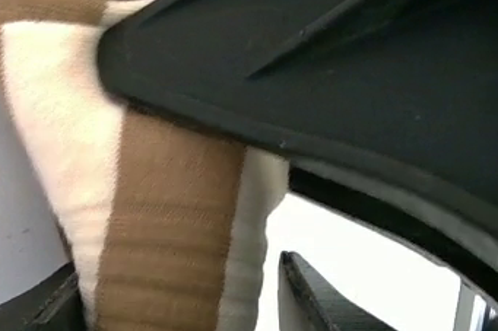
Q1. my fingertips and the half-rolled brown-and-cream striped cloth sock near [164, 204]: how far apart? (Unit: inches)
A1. 1.9 inches

